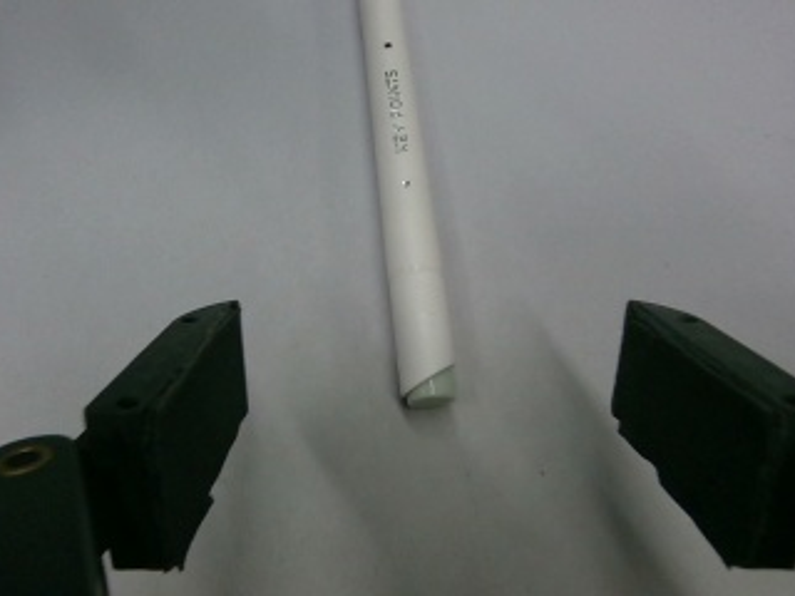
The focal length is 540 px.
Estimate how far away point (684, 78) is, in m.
0.156
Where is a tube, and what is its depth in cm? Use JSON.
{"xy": [406, 150], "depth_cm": 14.0}
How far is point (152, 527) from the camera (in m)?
0.063
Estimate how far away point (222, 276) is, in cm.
13.5
